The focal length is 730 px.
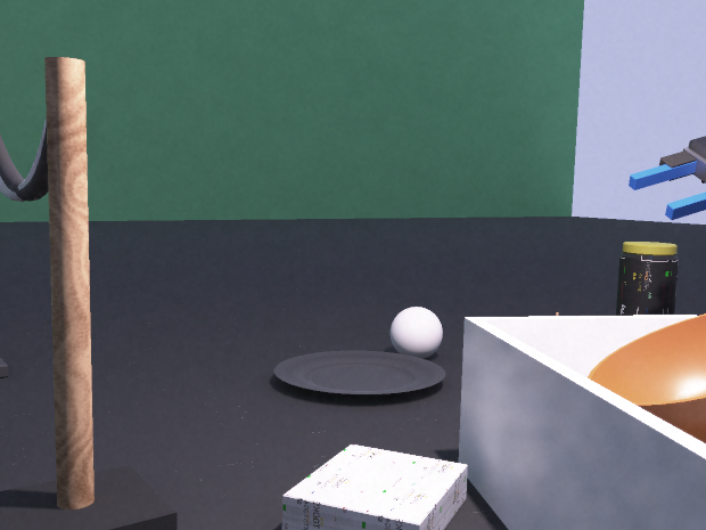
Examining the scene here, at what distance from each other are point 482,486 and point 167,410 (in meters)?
0.327

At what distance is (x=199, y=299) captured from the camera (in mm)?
1360

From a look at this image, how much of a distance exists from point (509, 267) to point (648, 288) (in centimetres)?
99.3

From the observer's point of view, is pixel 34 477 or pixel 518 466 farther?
pixel 34 477

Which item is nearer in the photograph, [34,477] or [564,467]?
[564,467]

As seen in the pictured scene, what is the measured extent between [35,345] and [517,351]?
0.724 m

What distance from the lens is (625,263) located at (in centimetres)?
104.8

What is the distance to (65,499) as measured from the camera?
0.456 meters

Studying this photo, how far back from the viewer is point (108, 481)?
0.500 metres

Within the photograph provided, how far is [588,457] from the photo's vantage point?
0.362 m

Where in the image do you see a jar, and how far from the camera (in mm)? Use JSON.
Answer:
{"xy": [647, 279], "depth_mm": 1025}

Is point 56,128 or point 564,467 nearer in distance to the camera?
point 564,467

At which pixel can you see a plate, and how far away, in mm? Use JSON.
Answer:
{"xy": [359, 373], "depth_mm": 835}

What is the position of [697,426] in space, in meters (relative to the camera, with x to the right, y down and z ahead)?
(0.168, 0.079, 0.347)

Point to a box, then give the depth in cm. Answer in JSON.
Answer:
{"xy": [377, 503], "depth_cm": 44.4}

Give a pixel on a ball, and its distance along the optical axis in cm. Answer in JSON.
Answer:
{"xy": [416, 332], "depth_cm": 88.9}

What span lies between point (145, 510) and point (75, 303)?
0.135 meters

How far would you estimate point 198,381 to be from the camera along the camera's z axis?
0.806 meters

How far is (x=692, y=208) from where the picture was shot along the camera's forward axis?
741 mm

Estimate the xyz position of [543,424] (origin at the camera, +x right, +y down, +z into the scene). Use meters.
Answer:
(0.110, 0.092, 0.414)

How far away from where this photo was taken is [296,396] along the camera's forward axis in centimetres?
75.6
